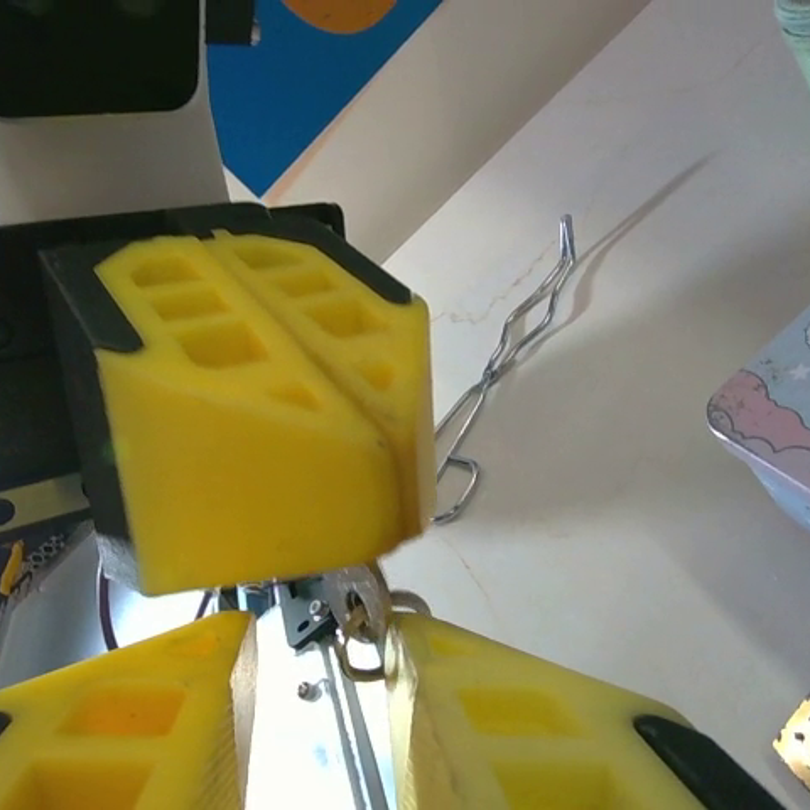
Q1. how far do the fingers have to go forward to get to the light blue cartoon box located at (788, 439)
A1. 12.1 centimetres

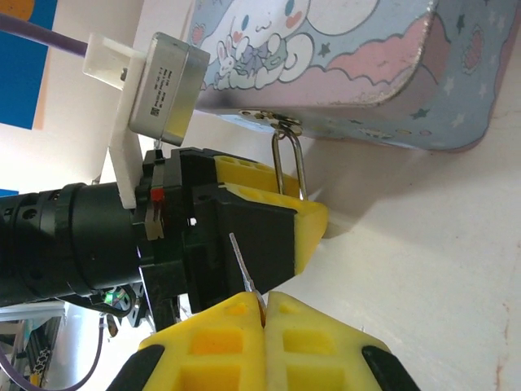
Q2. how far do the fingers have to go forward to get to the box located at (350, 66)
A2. 4.9 centimetres

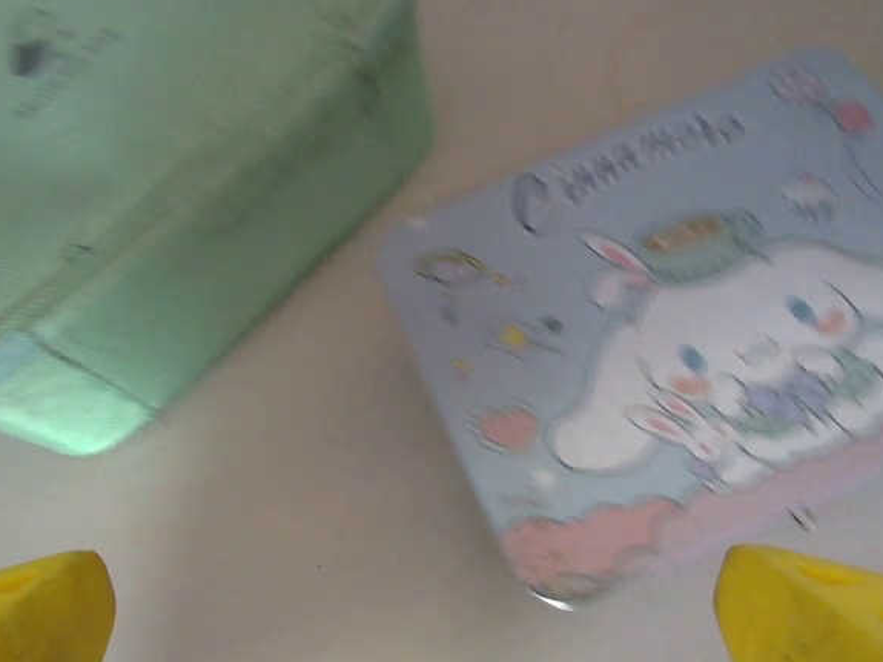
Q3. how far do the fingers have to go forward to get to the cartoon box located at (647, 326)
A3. 9.3 centimetres

